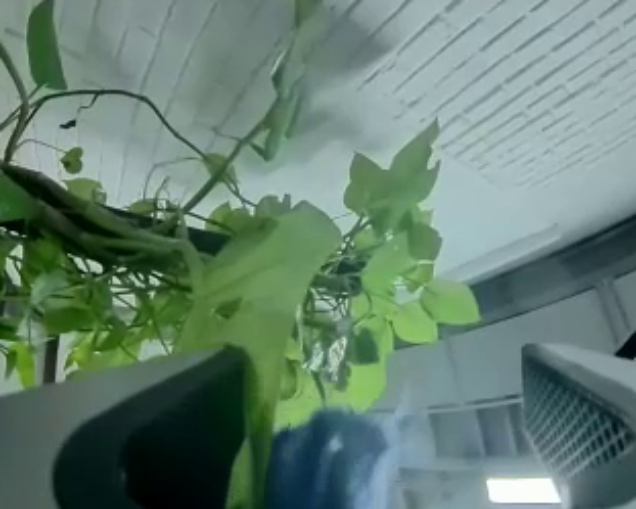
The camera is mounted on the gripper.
Query: How far is it from the point at (553, 281) over to the point at (197, 133) (millimetres)? Number only.
Result: 2501
Query: quick check: the point at (185, 33) or the point at (575, 240) closer to cam?
Result: point at (185, 33)
Query: What's the depth of the point at (553, 281) in this frame (millimetres)? Number only.
Result: 1974
